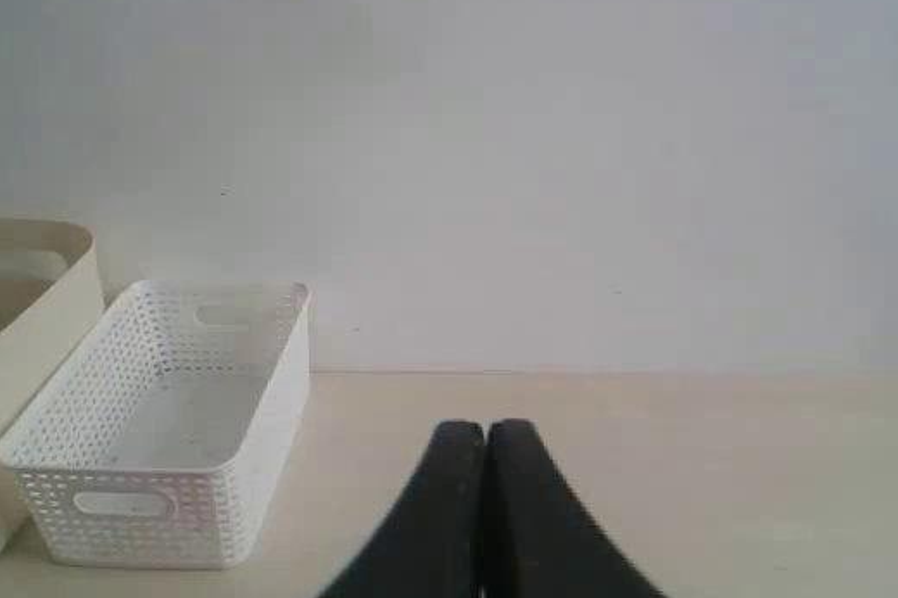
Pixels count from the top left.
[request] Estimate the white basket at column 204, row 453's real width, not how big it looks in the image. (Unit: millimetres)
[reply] 175 millimetres
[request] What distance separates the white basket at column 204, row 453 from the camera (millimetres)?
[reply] 621 millimetres
